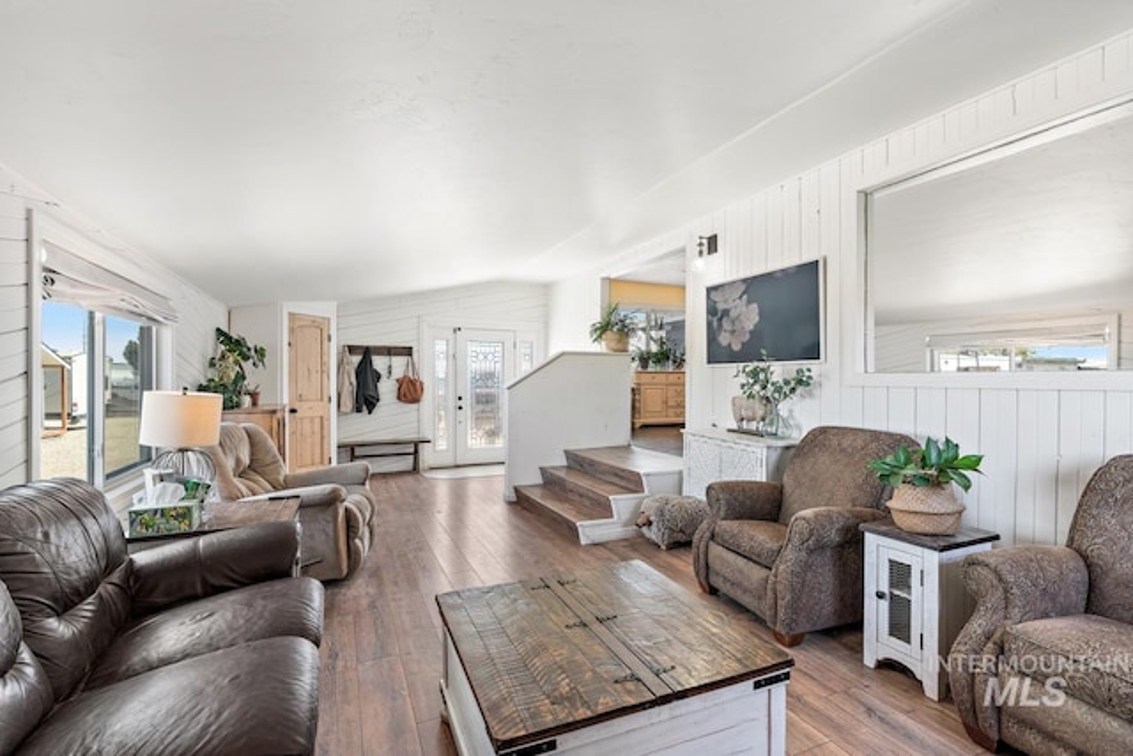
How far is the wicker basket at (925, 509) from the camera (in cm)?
219.5
